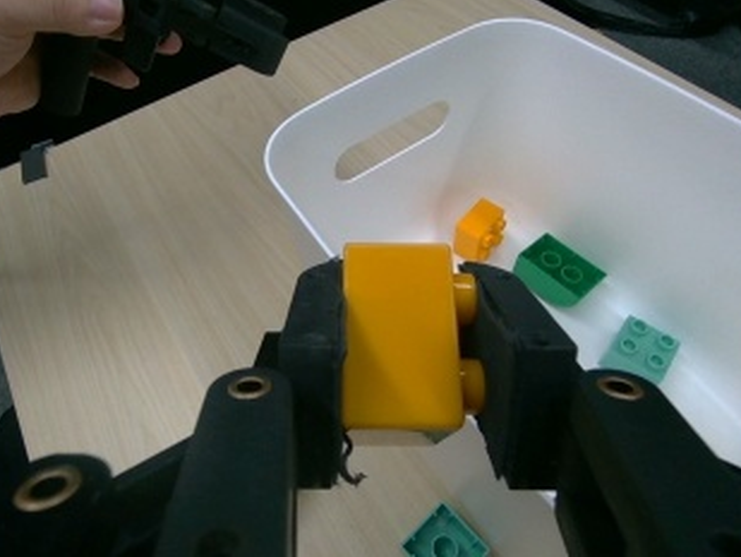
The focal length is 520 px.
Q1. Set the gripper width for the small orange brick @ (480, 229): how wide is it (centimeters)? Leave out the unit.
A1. 3.1

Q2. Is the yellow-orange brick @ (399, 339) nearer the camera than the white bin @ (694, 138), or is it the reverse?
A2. yellow-orange brick

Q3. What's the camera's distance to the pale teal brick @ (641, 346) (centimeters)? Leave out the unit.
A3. 30.0

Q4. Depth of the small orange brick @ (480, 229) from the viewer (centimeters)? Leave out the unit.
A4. 34.4

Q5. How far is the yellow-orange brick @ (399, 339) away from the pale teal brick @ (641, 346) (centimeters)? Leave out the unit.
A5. 26.3

